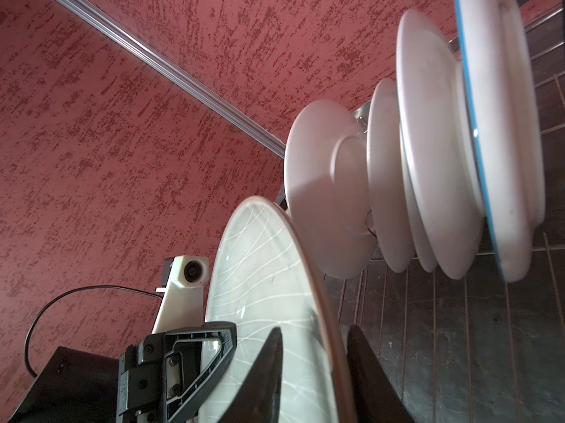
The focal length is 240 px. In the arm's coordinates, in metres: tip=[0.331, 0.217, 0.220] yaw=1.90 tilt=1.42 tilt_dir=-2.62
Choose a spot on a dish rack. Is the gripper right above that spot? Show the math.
Dish rack: pixel (537, 348)
Going straight down, the gripper lands at: (521, 412)
Gap right in the picture ≈ 0.033 m
Gap up in the picture ≈ 0.031 m
Picture right, in the arm's axes = (cos(yaw), sin(yaw)) = (cos(1.90), sin(1.90)) = (-0.323, 0.946)
Picture up, in the arm's axes = (-sin(yaw), cos(yaw)) = (-0.946, -0.323)
Move = gap right × picture right + gap up × picture up = 0.033 × (-0.323, 0.946) + 0.031 × (-0.946, -0.323) = (-0.040, 0.021) m
Goal = tip + move = (0.331, 0.217) + (-0.040, 0.021) = (0.291, 0.238) m
Length of the move = √((-0.040)² + 0.021²) = 0.045 m
Lined up (within 0.02 m)? 0.045 ≥ 0.02, so no
